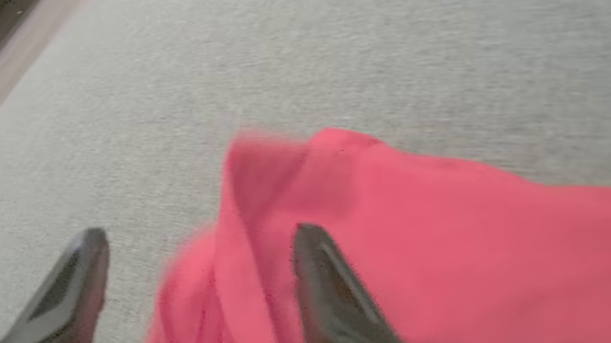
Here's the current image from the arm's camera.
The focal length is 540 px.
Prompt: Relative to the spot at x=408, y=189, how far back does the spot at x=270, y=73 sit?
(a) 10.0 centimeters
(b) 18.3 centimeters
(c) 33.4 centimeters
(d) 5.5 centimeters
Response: a

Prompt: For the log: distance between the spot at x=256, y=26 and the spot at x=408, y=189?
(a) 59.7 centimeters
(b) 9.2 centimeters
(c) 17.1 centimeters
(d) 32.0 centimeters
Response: c

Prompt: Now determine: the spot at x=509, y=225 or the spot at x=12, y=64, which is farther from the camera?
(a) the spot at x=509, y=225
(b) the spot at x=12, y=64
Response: b

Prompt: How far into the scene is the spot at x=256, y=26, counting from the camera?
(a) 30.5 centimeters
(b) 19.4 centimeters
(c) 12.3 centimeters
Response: a

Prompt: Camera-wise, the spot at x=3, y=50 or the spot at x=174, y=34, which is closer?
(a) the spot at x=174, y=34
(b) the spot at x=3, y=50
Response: a

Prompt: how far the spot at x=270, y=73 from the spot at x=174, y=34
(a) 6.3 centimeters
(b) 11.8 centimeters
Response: b

